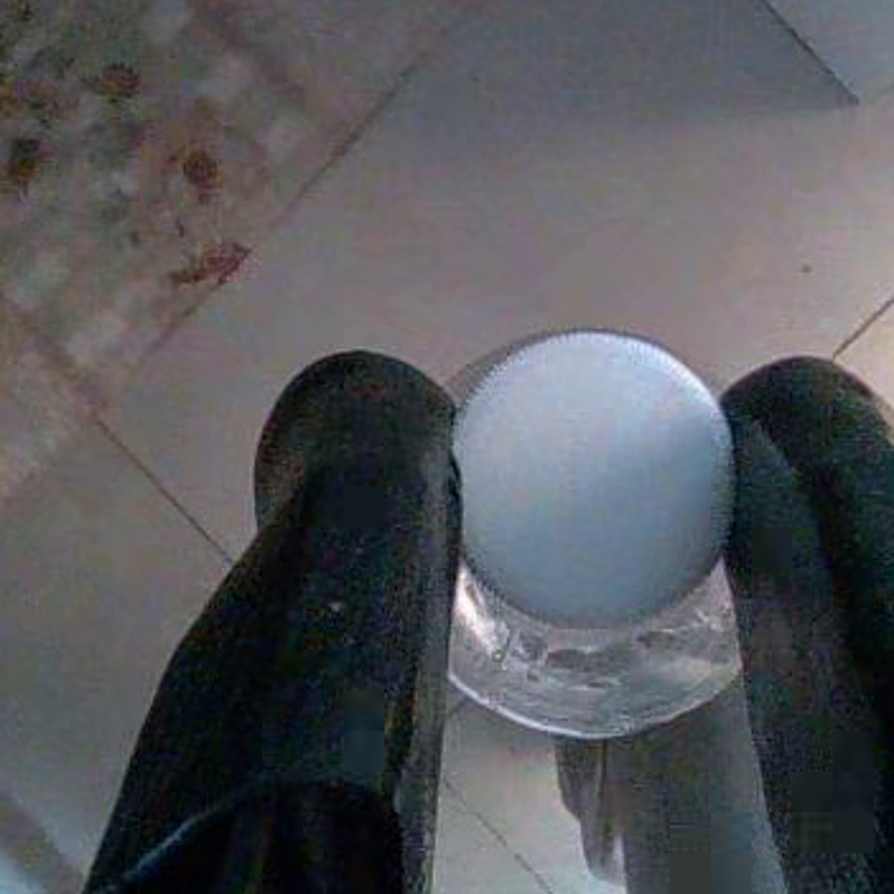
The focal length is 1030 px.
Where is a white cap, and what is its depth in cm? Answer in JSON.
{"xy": [597, 520], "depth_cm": 9.4}
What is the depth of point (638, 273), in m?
0.65
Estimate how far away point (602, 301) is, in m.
0.65
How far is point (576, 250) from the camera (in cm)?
65.3
